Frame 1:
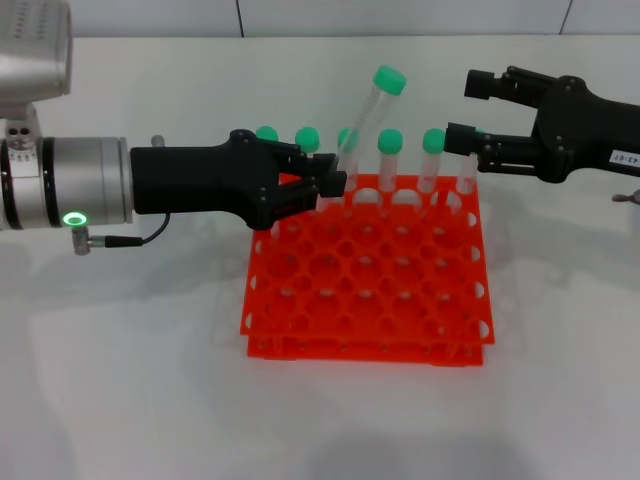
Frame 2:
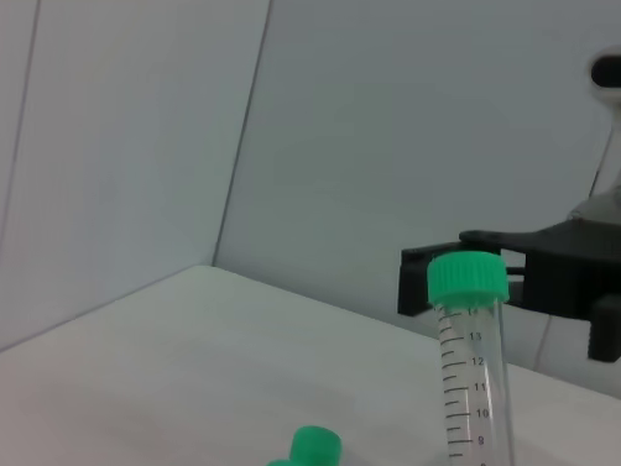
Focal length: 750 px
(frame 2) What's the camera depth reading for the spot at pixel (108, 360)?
Its depth is about 59.2 centimetres.
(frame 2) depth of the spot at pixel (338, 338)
76.6 centimetres, roughly.
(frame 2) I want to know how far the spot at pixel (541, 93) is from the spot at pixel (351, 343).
The distance is about 31.7 centimetres.
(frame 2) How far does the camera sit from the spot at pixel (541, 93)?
Looks like 76.6 centimetres.
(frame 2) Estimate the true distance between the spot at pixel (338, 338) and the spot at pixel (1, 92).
Close to 42.0 centimetres.
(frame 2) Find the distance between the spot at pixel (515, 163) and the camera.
Its depth is about 78.5 centimetres.
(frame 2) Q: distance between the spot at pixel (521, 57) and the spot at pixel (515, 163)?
Roughly 10.8 centimetres.
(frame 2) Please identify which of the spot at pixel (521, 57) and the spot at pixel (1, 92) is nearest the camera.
Closer: the spot at pixel (1, 92)
